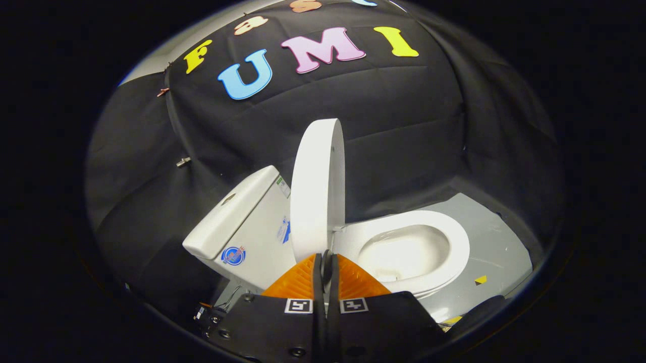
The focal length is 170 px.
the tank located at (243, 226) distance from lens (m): 0.291
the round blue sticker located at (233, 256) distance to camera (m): 0.241
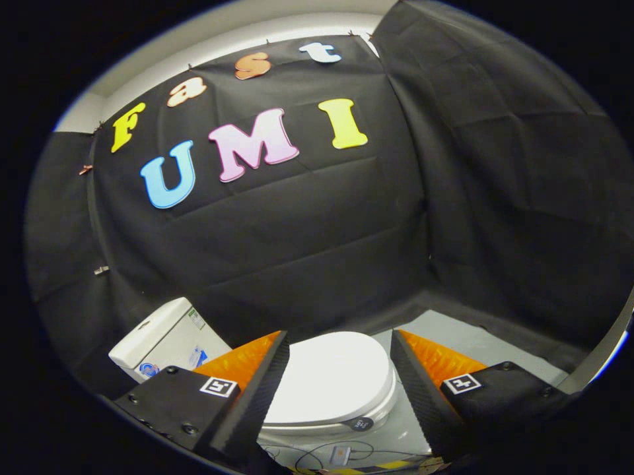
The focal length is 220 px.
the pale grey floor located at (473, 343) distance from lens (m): 0.606
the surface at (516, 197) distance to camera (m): 0.505
